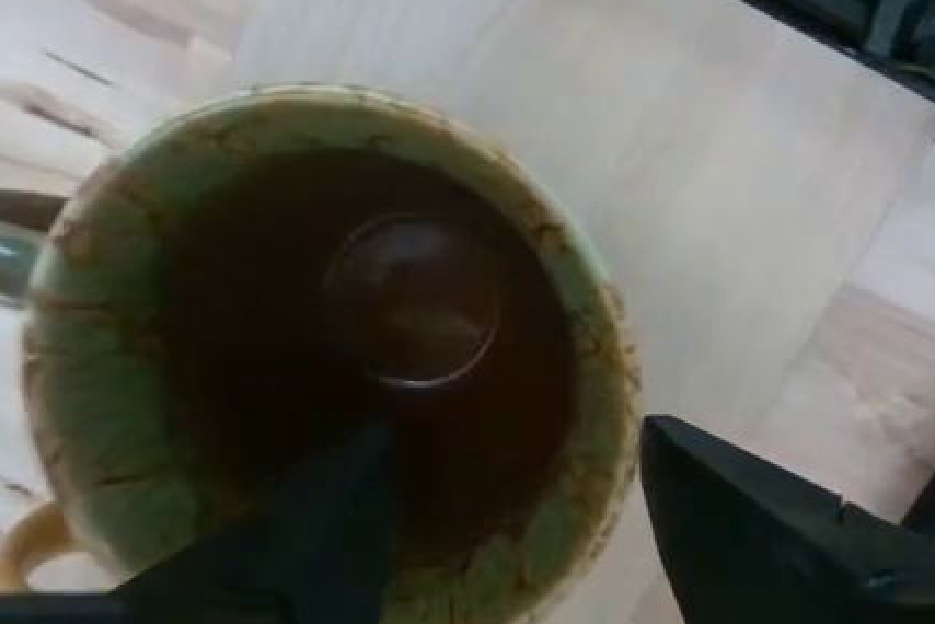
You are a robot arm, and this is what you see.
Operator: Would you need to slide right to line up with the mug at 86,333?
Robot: No
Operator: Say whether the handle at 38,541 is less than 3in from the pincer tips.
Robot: No
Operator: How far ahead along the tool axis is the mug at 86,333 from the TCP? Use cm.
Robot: Around 1.5cm forward.
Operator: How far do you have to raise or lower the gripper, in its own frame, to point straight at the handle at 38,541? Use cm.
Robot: Go 6.8cm down.
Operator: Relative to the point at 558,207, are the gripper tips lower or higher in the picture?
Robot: In the picture, the gripper tips appear lower than the point at 558,207.
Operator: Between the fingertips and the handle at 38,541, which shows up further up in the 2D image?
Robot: In the 2D image, the fingertips appear further up.
